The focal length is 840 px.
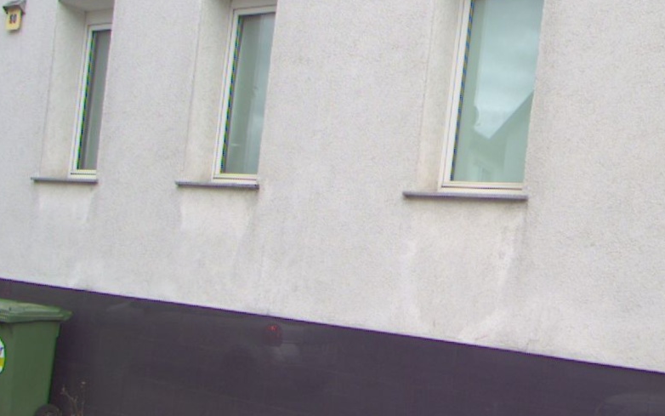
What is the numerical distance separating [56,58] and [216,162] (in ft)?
6.65

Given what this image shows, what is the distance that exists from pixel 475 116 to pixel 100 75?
4119 millimetres

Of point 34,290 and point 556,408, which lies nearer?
point 556,408

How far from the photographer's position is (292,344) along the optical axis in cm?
567

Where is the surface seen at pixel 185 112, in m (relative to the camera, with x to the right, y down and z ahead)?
(-1.05, -0.66, 6.74)

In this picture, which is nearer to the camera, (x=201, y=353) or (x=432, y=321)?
(x=432, y=321)

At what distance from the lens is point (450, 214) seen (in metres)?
5.08

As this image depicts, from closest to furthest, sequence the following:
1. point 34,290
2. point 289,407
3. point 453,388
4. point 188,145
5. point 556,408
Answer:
point 556,408 → point 453,388 → point 289,407 → point 188,145 → point 34,290

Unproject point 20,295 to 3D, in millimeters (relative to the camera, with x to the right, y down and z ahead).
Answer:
(-2618, 757, 7809)

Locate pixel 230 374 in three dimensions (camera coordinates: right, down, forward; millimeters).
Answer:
(-702, 1127, 6029)

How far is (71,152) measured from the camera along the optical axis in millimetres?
8053

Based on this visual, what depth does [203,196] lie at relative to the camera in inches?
256

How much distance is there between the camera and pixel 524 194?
16.0 ft

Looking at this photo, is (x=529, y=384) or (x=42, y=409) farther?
(x=42, y=409)

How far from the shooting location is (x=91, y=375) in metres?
7.03

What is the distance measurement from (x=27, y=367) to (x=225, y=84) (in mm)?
2567

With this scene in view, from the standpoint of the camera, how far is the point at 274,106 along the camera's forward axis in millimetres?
6133

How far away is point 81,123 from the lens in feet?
26.3

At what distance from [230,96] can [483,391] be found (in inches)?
128

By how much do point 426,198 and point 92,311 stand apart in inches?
128

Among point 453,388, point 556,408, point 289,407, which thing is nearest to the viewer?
point 556,408

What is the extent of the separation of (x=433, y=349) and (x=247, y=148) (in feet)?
9.02

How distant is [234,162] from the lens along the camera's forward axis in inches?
275
